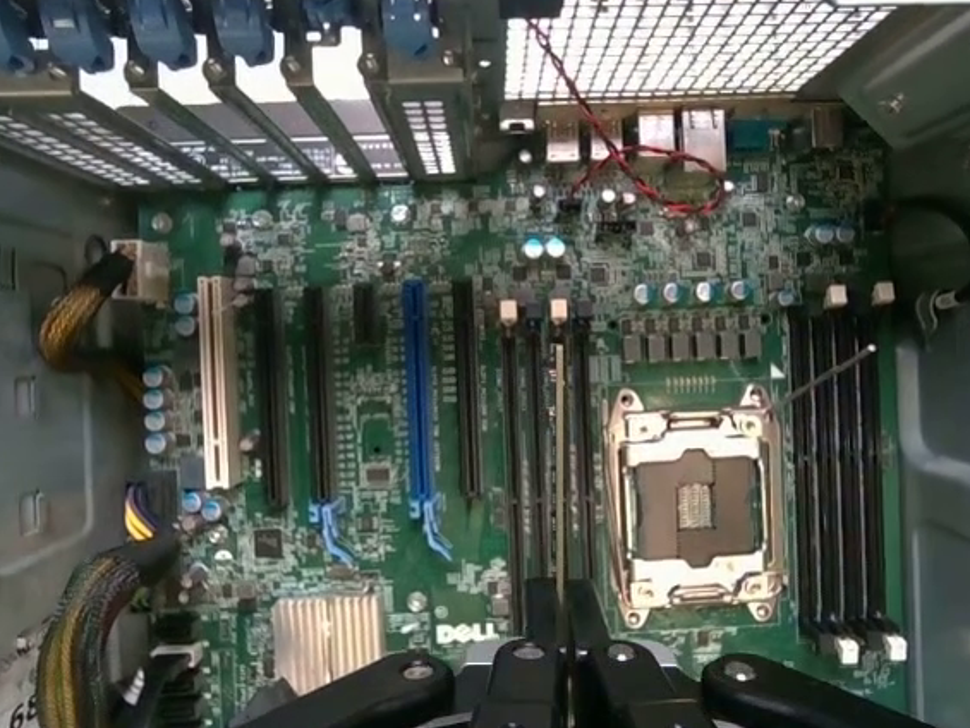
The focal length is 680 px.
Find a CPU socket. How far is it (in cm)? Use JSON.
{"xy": [692, 476], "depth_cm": 28.9}
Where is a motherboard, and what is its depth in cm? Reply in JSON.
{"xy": [430, 397], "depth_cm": 28.6}
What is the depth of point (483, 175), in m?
0.29
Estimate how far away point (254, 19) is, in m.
0.16
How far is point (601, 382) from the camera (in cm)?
29.0
